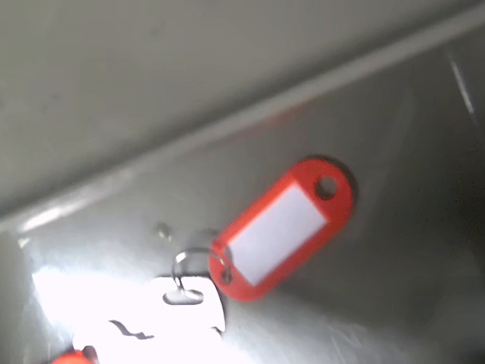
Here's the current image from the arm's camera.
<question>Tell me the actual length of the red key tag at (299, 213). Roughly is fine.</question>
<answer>Estimated 5cm.</answer>
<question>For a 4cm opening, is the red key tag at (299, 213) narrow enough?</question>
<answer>yes</answer>
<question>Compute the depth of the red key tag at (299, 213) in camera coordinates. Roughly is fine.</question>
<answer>Its depth is about 12cm.</answer>
